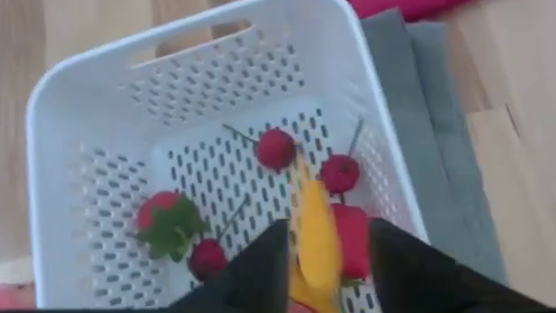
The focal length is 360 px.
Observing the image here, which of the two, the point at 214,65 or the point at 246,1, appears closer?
the point at 246,1

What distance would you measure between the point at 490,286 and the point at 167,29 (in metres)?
0.15

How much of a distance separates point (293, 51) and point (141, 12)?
0.15 meters

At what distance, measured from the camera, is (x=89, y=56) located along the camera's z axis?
16.6cm

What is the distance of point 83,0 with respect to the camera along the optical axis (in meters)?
0.29

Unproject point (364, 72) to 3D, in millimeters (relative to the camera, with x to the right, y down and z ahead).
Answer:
(35, -33, 145)

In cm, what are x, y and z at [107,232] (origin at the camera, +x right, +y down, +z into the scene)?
(-8.7, 3.9, 18.7)

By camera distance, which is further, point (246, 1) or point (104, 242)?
point (104, 242)

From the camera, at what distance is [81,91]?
18.0cm

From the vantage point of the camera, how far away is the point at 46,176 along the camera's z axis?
0.528 ft

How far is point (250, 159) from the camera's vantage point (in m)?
0.23

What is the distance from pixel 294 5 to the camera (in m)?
0.16

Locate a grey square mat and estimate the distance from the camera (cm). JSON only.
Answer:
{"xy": [445, 144], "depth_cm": 21.0}

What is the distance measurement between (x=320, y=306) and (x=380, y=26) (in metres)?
0.16

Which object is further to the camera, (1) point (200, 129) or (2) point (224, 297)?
(1) point (200, 129)

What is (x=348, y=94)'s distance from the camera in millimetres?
189

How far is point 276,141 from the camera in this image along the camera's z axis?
20.8cm

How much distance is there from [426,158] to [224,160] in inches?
4.83
